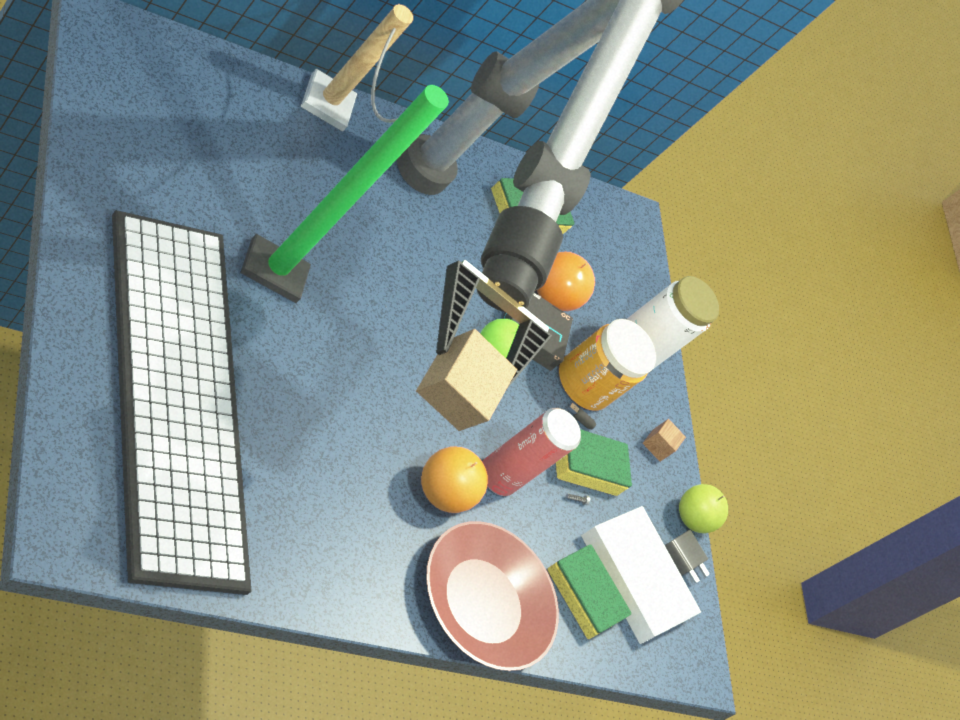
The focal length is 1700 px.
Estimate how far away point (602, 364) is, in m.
2.080
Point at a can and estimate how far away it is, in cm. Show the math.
Position in the image: (531, 451)
Edge pixels: (517, 434), (544, 470)
Size in pixels = sqrt((544 - 517)^2 + (470 - 434)^2) = 45 px
Real size: about 5.1 cm
Distance = focal length * real size / size in pixels = 1700 * 5.1 / 45 = 192.7 cm
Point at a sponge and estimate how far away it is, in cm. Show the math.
Position in the image: (597, 464)
Edge pixels: (590, 487), (604, 437)
Size in pixels = sqrt((604 - 590)^2 + (487 - 437)^2) = 52 px
Real size: about 6.7 cm
Distance = focal length * real size / size in pixels = 1700 * 6.7 / 52 = 219.0 cm
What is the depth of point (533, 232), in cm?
174.2
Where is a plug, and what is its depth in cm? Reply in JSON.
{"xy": [582, 416], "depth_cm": 211.9}
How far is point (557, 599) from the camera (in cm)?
196.5
